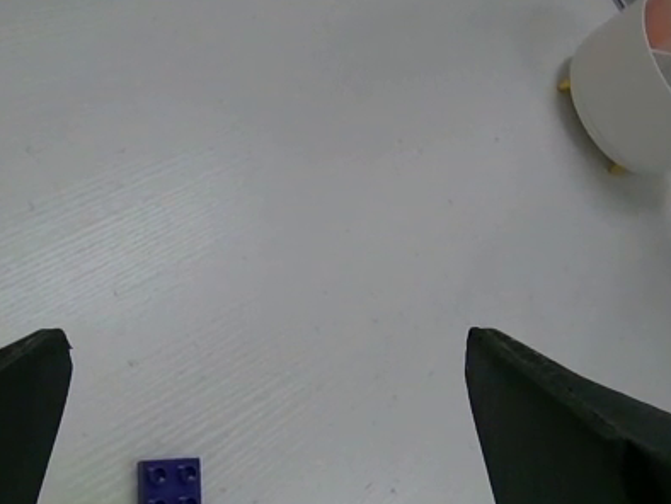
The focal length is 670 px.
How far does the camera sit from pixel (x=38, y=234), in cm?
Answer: ~35.0 centimetres
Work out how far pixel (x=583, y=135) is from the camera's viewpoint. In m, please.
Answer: ~0.627 metres
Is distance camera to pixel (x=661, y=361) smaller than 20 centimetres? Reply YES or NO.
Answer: NO
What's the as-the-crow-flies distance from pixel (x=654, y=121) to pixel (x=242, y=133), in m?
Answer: ~0.342 metres
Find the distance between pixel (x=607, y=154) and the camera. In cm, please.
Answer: ~60.7 centimetres
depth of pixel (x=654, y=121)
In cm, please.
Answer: ~55.8 centimetres
